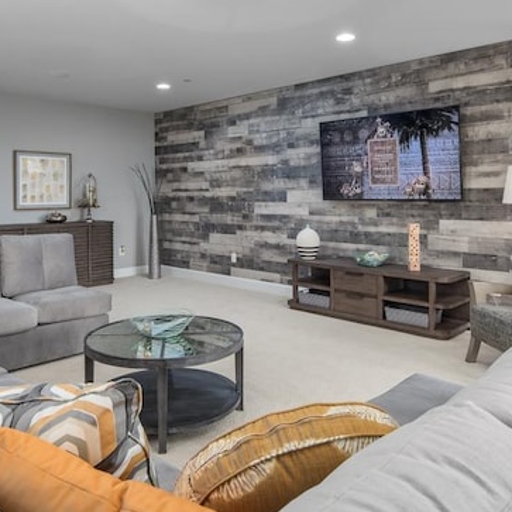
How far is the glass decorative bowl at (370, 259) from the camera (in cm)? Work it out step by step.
Edge pixels: (356, 257), (387, 259)
True size ≈ 30.4 cm
Apparent size = √((387 - 356)² + (259 - 257)²) = 31 px
Focal length ≈ 550 px
Depth = focal length · true size / apparent size = 550 · 30.4 / 31 = 539.4 cm
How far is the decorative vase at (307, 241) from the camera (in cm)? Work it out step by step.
Edge pixels: (307, 224), (307, 259)
True size ≈ 36.9 cm
Apparent size = 259 - 224 = 35 px
Depth = focal length · true size / apparent size = 550 · 36.9 / 35 = 579.9 cm
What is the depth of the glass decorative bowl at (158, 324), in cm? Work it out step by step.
Edge pixels: (131, 322), (193, 317)
True size ≈ 33.5 cm
Apparent size = √((193 - 131)² + (322 - 317)²) = 62 px
Depth = focal length · true size / apparent size = 550 · 33.5 / 62 = 297.2 cm
